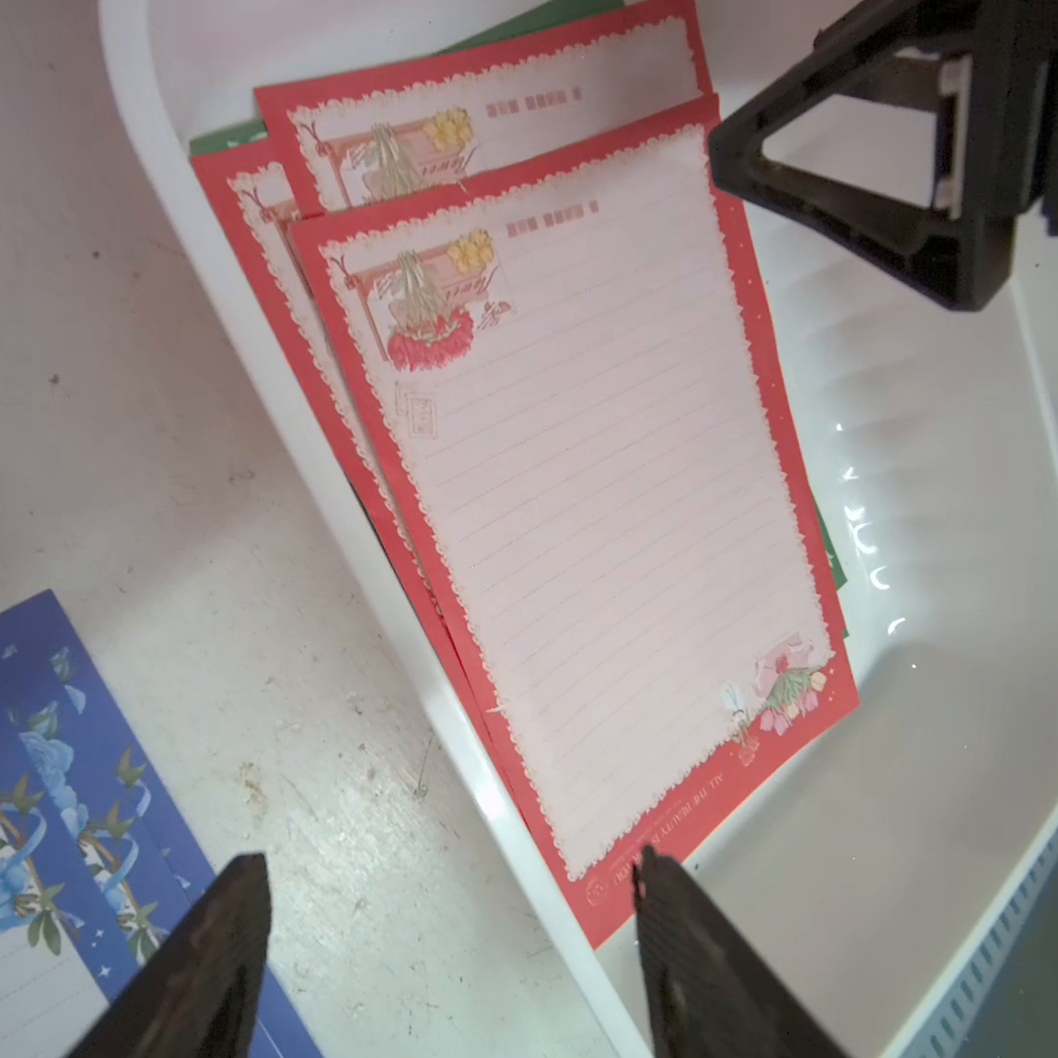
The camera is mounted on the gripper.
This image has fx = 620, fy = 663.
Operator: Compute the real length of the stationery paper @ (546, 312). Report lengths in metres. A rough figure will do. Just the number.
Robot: 0.25
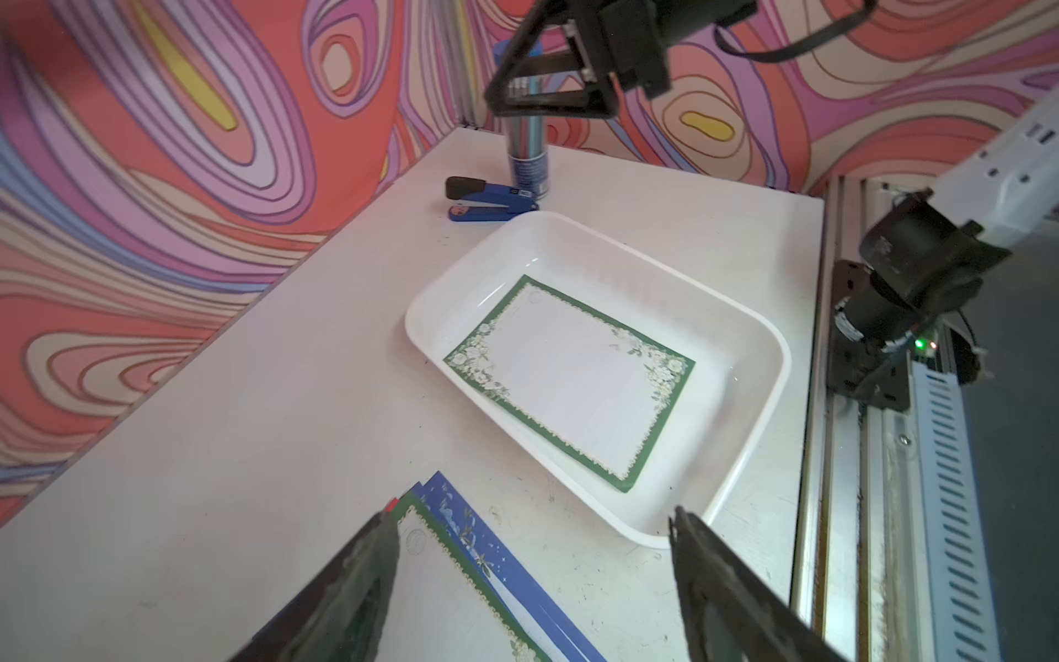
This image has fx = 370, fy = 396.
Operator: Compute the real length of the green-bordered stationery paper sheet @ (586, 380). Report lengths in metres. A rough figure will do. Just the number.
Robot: 0.24
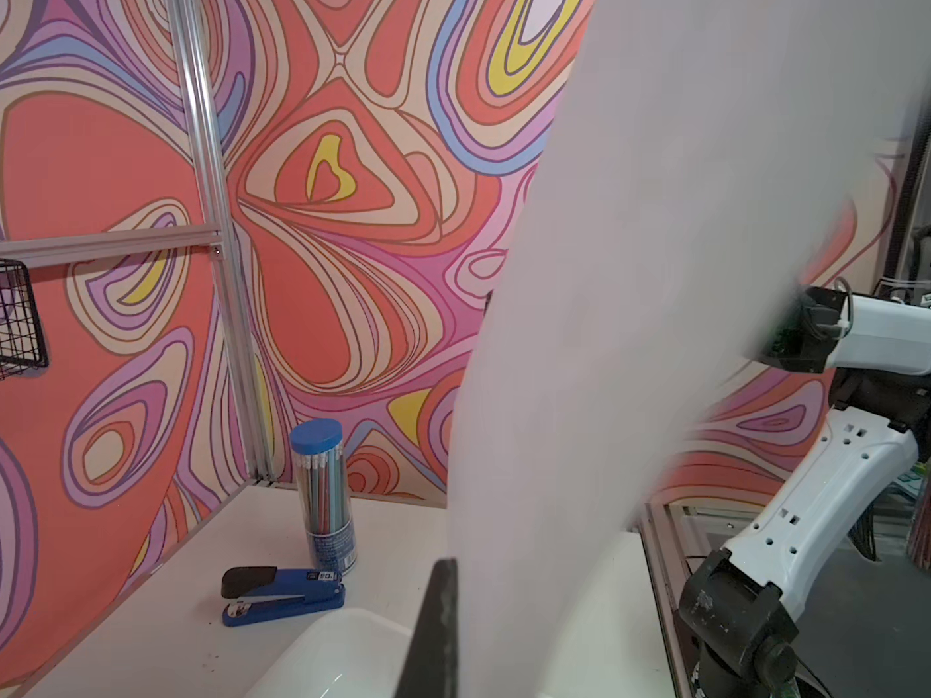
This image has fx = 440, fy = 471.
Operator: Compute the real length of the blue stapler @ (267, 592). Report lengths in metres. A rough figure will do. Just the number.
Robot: 0.15
